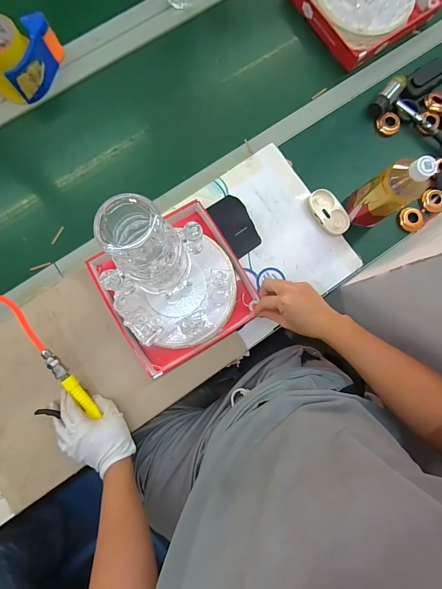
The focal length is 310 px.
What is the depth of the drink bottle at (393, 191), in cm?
52.5
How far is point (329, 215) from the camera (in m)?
0.595
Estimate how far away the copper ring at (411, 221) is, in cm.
61.5
